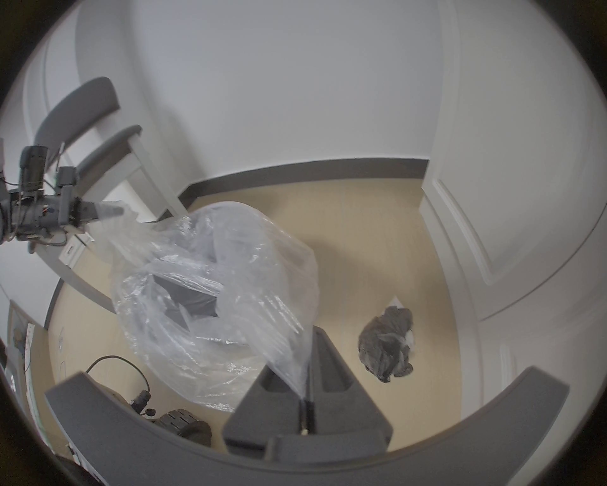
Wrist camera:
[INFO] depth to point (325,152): 59 cm
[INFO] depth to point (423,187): 41 cm
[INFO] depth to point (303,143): 57 cm
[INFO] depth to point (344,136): 53 cm
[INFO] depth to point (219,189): 78 cm
